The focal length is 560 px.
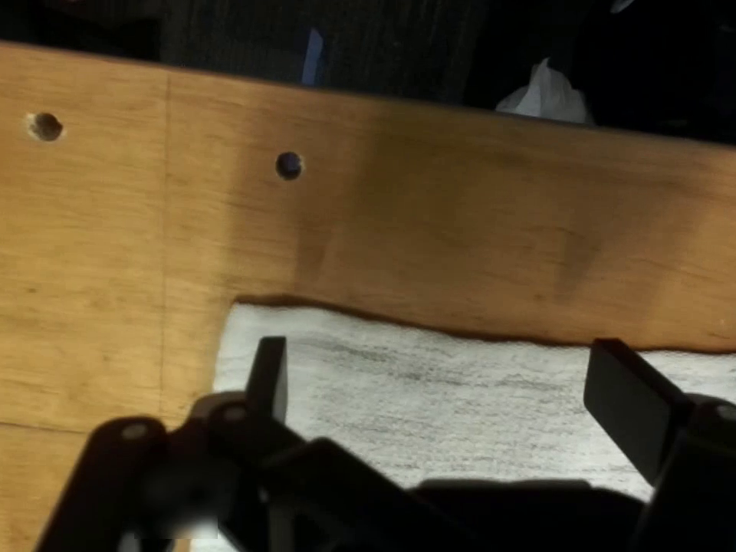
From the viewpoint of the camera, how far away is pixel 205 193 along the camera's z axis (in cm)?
18.8

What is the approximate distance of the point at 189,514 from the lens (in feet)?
0.364

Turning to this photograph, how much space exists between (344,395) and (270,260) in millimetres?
61

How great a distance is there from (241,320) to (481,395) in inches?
3.76

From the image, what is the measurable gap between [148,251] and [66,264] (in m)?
0.031

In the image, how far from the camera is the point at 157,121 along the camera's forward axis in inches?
7.06

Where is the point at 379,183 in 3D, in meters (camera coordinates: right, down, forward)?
(0.004, -0.031, 0.189)

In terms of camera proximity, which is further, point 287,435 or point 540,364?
point 540,364

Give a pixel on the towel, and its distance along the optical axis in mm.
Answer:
[438, 415], 220 mm

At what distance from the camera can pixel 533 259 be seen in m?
0.201

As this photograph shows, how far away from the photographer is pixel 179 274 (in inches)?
7.78

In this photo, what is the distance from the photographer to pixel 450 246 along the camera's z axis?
19.8cm

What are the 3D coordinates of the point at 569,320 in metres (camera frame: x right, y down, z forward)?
(0.073, 0.016, 0.209)

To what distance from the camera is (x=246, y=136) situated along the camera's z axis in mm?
182

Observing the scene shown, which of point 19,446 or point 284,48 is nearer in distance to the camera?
point 19,446

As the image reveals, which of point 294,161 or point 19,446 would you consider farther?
point 19,446

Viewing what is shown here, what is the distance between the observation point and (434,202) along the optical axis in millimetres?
192

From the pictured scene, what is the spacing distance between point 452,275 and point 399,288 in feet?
0.064
